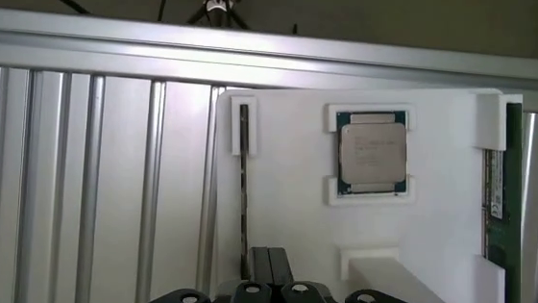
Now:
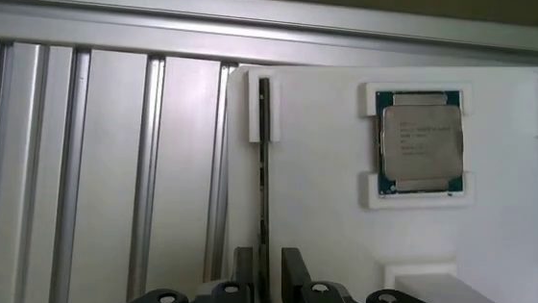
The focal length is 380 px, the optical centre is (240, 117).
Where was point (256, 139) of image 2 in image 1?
[238, 153]
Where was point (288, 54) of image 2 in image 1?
[267, 78]
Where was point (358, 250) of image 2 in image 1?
[321, 238]
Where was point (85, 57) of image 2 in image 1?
[100, 80]
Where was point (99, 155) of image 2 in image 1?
[113, 161]
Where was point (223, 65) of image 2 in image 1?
[213, 86]
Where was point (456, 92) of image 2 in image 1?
[403, 112]
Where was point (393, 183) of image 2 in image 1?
[349, 185]
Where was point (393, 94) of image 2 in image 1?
[350, 114]
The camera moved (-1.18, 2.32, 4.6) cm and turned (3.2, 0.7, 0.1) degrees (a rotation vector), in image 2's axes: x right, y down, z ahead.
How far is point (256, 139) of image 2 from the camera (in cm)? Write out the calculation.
Same point in image 1: (238, 153)
Lens distortion: small
Without the rotation = (238, 153) rotated by (-3.2, -0.7, -0.1) degrees = (233, 175)
Disparity in y = 175 - 139 = 36 px
Pixels from centre = 175 - 117 = 58 px
Depth = (focal length · move down - pixels from centre · move ahead) / disparity = (380 · 2.32 - 58 · 4.6) / 36 = (881.6 - 266.8) / 36 = 614.8 / 36 = 17.1 cm
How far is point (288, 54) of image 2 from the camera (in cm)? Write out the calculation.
Same point in image 1: (267, 78)
Lens distortion: small
Without the rotation = (267, 78) rotated by (-3.2, -0.7, -0.1) degrees = (262, 99)
Disparity in y = 99 - 54 = 45 px
Pixels from centre = 99 - 117 = -18 px
Depth = (focal length · move down - pixels from centre · move ahead) / disparity = (380 · 2.32 - (-18) · 4.6) / 45 = (881.6 - (-82.8)) / 45 = 964.4 / 45 = 21.4 cm
